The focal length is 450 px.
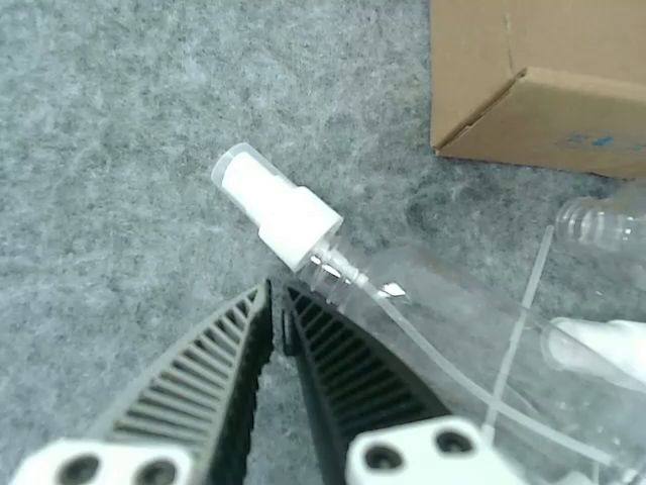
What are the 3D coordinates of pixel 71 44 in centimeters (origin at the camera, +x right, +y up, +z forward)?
(-8.2, 6.6, 14.9)

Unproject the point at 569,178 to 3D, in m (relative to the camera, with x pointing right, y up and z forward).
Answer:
(0.089, 0.024, 0.163)

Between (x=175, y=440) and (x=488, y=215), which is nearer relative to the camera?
(x=175, y=440)

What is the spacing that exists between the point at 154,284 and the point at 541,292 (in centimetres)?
12.9

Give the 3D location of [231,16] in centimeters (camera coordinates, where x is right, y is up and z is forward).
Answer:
(-3.1, 7.9, 15.7)

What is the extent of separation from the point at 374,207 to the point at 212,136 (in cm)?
5.8

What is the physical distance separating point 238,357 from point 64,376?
6.6 centimetres

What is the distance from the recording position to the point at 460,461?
0.234 ft

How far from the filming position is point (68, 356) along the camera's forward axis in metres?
0.13

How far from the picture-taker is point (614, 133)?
140 mm

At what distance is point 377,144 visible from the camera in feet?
0.51

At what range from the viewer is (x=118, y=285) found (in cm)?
13.8

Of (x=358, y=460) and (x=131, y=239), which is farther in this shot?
(x=131, y=239)

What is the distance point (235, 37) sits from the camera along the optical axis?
0.16m

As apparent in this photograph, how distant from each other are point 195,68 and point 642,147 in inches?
5.83

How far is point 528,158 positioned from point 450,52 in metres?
0.05

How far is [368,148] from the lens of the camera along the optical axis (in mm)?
154

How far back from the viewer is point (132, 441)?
8.0cm

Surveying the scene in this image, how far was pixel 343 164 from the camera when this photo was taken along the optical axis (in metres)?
0.15

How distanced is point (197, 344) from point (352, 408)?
3.9 cm

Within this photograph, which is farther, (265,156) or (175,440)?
(265,156)
